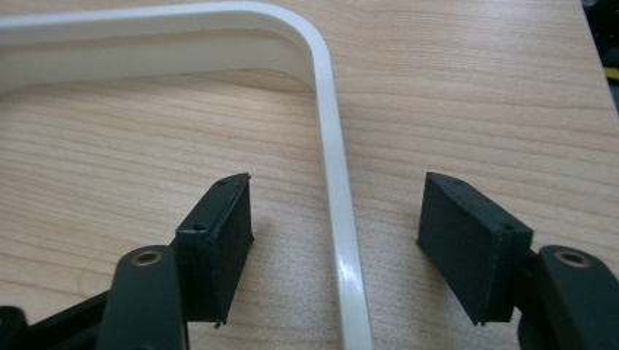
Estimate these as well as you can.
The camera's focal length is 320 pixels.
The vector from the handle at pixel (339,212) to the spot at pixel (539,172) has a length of 0.090 metres.
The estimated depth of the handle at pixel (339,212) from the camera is 0.086 metres.
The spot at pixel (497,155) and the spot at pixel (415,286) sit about 0.065 metres from each other.
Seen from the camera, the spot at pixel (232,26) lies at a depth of 0.138 metres.
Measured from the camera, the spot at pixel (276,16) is 0.130 metres away.
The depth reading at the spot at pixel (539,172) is 0.122 metres.
